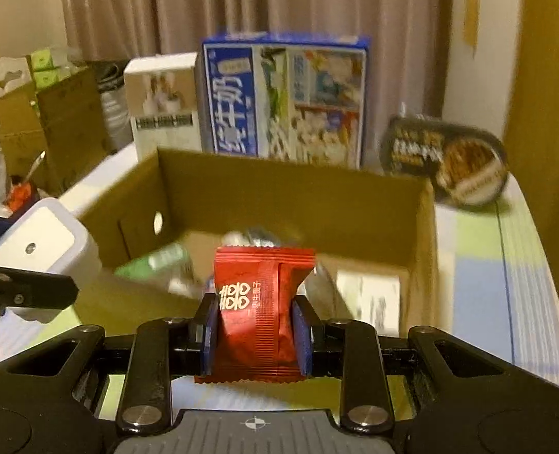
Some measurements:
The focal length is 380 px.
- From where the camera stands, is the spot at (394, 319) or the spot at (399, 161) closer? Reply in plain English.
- It's the spot at (394, 319).
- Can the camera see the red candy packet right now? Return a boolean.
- True
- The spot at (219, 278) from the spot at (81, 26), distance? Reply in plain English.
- About 198.4 cm, straight-line.
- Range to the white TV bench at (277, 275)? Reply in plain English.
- I can't see the white TV bench here.
